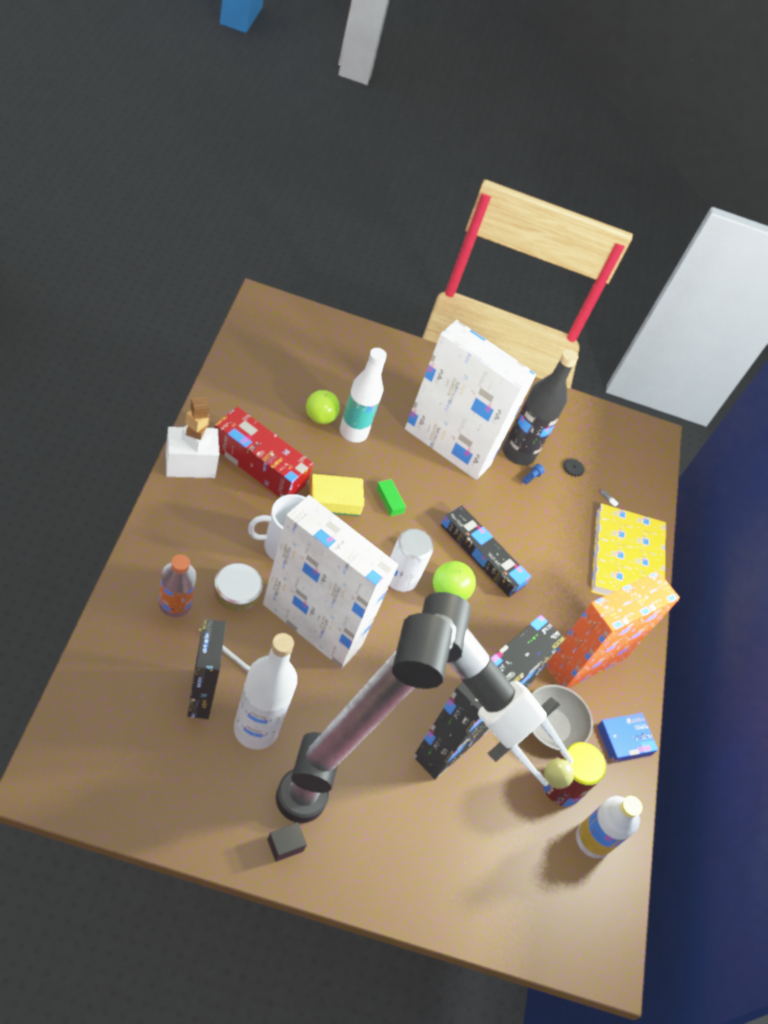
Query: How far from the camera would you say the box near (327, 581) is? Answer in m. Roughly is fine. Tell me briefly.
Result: In camera coordinates, the box near (327, 581) has a depth of 1.7 m.
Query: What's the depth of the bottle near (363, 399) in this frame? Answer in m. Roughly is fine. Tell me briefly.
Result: Measured from the camera, the bottle near (363, 399) is 2.1 m away.
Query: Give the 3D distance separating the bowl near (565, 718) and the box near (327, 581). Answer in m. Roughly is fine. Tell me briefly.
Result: A string stretched from the bowl near (565, 718) to the box near (327, 581) would measure 0.5 m.
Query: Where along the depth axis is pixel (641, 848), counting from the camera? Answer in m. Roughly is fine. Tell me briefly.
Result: Looking through the camera, pixel (641, 848) is about 1.8 m away.
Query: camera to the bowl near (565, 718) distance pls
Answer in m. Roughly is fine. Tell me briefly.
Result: The bowl near (565, 718) sits 1.9 m from the camera.
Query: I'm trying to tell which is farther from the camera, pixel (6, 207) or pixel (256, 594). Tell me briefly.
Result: Checking pixel (6, 207) against pixel (256, 594), the farther from the camera turns out to be pixel (6, 207).
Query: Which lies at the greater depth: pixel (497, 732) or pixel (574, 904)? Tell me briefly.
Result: Of pixel (497, 732) and pixel (574, 904), the camera is farther from pixel (574, 904).
